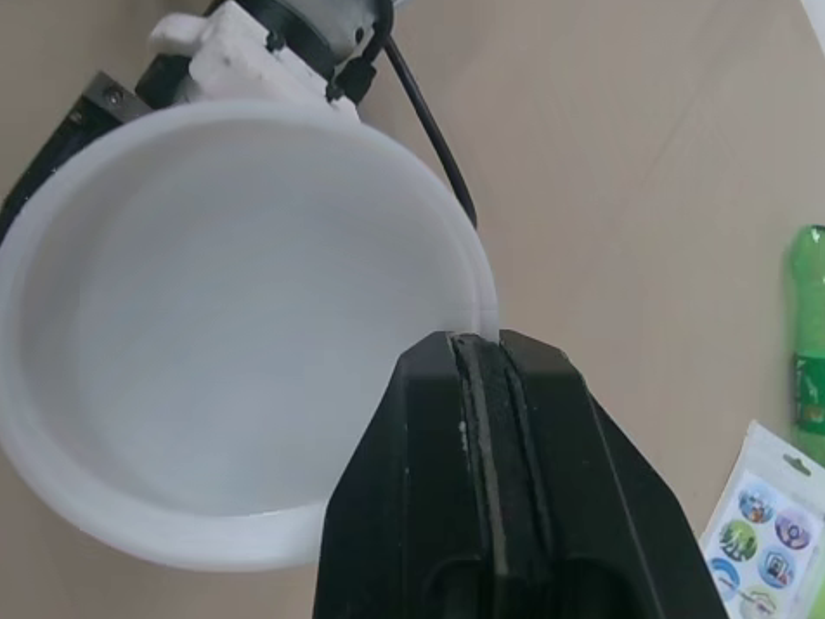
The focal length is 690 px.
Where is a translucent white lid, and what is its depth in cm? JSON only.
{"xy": [210, 318], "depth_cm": 10.6}
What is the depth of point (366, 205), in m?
0.101
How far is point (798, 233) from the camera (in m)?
0.547
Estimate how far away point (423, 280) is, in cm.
10.3
